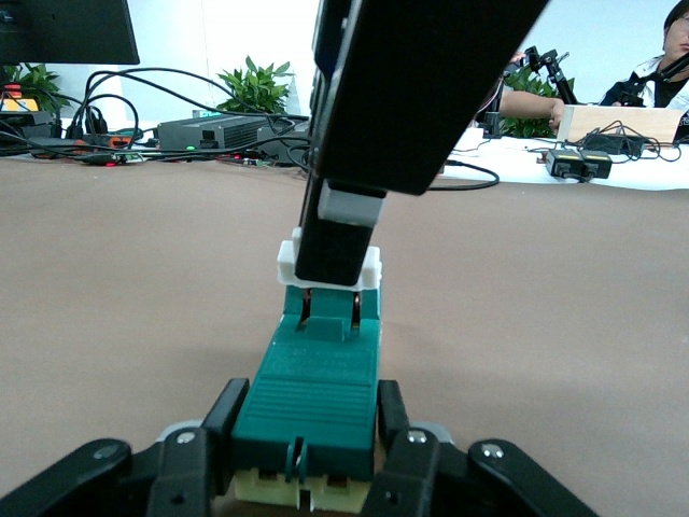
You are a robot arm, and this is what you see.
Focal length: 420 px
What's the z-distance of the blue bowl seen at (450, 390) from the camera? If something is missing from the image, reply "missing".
missing

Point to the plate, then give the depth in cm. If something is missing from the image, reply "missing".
missing

What is the depth value of the surface at (116, 363)?
approximately 19.9 centimeters

What's the distance from my viewpoint to the load switch seen at (314, 379)? If something is missing from the image, reply "missing".
approximately 14.4 centimeters

Range to the surface at (309, 374)?
approximately 14.7 centimeters

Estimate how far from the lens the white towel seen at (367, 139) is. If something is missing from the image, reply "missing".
missing

